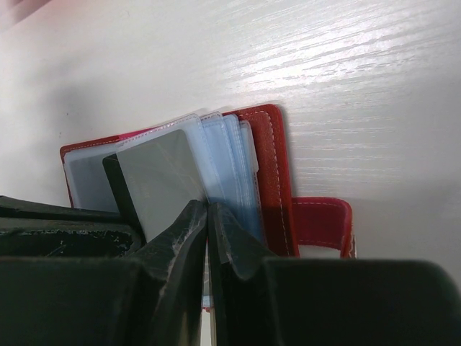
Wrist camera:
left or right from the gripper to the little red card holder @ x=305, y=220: Right
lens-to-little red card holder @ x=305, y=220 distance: 129 mm
